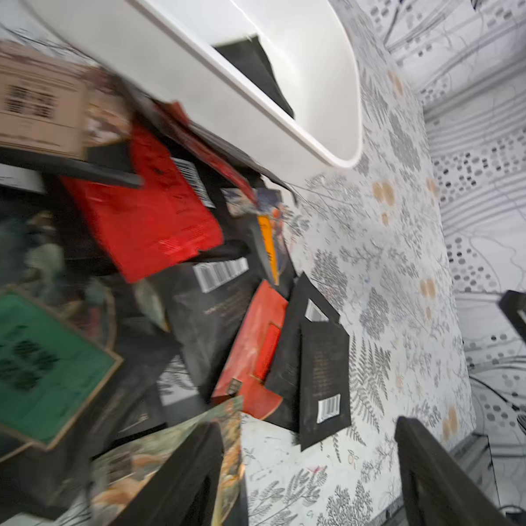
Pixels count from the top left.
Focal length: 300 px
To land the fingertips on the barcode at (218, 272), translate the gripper 5.2 cm left, 0.2 cm up and 9.8 cm forward.
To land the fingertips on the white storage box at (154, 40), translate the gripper 7.4 cm left, 11.5 cm up and 11.6 cm forward.
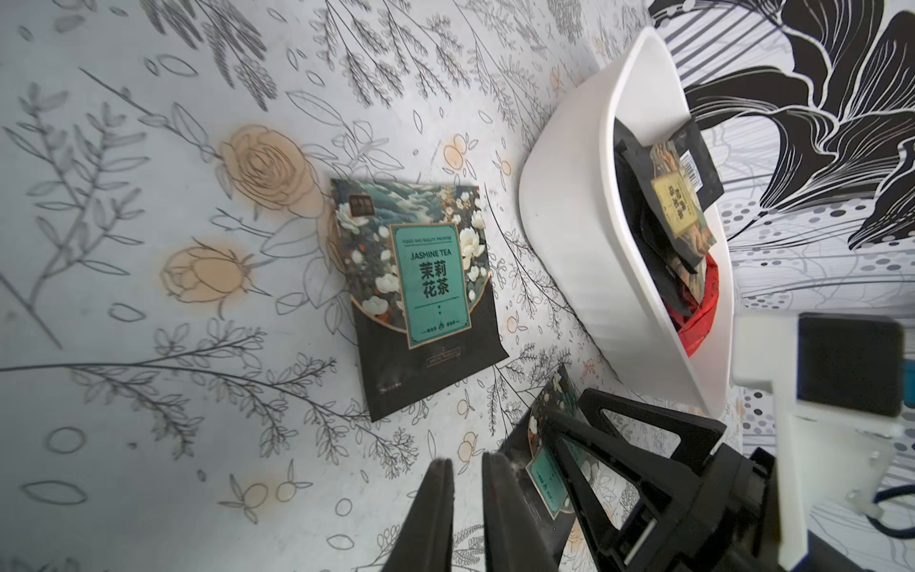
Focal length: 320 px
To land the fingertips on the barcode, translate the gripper 17.5 cm right, 5.7 cm up and 20.3 cm forward.
